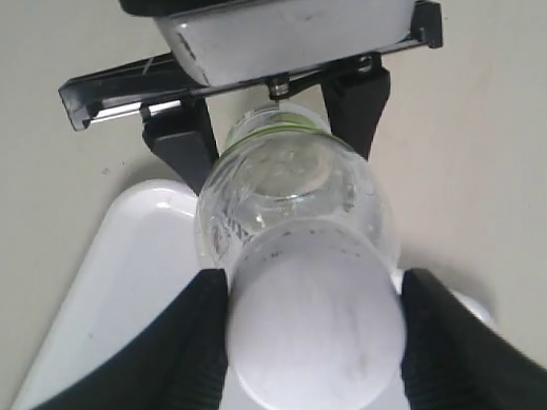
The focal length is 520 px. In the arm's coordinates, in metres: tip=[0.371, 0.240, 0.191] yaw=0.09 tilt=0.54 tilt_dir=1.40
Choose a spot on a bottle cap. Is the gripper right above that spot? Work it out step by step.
Bottle cap: pixel (317, 317)
Going straight down, the gripper lands at: (252, 271)
Offset right in the image: about -0.005 m, ignoring height (the point only appears right of the landing spot because of the viewpoint)
Offset up in the image: about 0.001 m
Image right, in the arm's axes = (cos(yaw), sin(yaw)) = (cos(0.09), sin(0.09)) = (0.996, 0.090)
Image up, in the arm's axes = (-sin(yaw), cos(yaw)) = (-0.090, 0.996)
Move = offset right * image right + offset up * image up = -0.005 * (0.996, 0.090) + 0.001 * (-0.090, 0.996) = (-0.005, 0.001) m
Target = tip + move = (0.371, 0.240) + (-0.005, 0.001) = (0.366, 0.241) m
Length of the move = sqrt((-0.005)^2 + 0.001^2) = 0.005 m
Lined up (within 0.02 m)? 0.005 < 0.02, so yes
